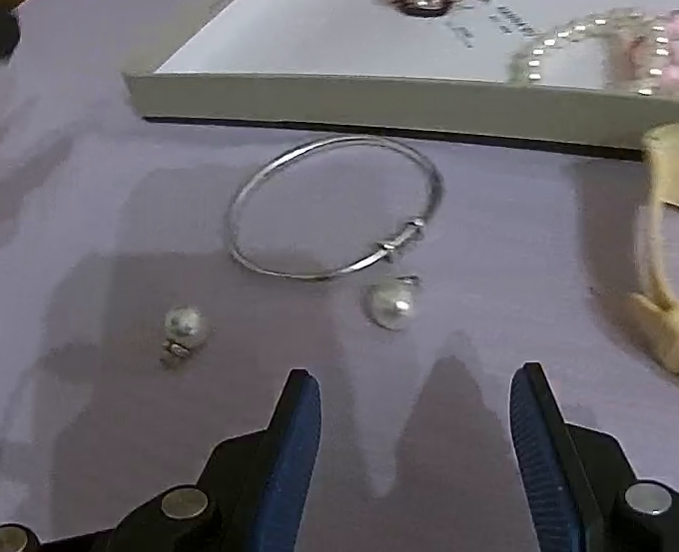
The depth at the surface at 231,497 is 8.6 cm.
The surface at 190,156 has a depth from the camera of 24.7 cm.
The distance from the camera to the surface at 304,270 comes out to 19.0 cm.
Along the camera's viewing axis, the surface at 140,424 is 16.7 cm out.
